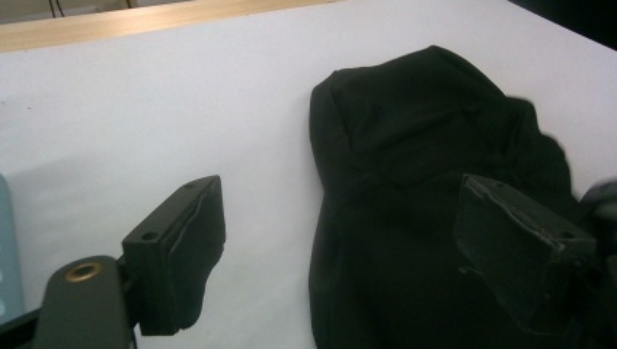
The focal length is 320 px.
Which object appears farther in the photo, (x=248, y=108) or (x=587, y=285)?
(x=248, y=108)

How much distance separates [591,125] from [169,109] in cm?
37.2

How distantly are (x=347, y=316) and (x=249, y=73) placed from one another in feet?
0.701

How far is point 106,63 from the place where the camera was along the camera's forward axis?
262 millimetres

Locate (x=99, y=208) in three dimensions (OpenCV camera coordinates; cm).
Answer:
(-11.9, 1.9, 17.8)

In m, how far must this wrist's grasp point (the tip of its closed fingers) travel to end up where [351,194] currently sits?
0.081

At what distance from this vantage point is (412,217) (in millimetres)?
188

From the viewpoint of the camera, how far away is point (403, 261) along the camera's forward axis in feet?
0.558

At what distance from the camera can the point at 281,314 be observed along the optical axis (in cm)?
15.4

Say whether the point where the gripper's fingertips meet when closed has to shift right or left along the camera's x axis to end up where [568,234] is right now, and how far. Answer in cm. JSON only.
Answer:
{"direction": "right", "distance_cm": 4.4}

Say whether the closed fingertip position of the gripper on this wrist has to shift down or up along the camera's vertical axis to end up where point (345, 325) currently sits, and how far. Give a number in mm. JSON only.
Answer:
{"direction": "down", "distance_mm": 62}

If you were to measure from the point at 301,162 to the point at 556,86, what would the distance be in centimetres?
29.9

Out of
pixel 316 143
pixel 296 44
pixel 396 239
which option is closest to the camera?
pixel 396 239

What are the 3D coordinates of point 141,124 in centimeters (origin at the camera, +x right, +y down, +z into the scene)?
(-11.8, -3.6, 22.3)

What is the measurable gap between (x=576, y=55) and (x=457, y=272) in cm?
38.0

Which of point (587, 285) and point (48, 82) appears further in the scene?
point (48, 82)

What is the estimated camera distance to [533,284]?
0.220 ft

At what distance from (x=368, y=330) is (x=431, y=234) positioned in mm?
68

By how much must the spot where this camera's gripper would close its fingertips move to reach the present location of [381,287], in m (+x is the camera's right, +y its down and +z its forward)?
(0.028, 0.050, 0.048)

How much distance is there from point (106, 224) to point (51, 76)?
15.4cm

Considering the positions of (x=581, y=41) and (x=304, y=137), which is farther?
(x=581, y=41)

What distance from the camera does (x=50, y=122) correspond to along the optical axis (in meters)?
0.214

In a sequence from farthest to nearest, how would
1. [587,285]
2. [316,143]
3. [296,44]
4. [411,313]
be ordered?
[296,44]
[316,143]
[411,313]
[587,285]

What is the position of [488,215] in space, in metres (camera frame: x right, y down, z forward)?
(0.045, 0.010, 0.079)

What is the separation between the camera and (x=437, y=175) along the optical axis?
0.212 meters

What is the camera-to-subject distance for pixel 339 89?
0.811 feet

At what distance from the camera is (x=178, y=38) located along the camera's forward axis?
29.9 cm
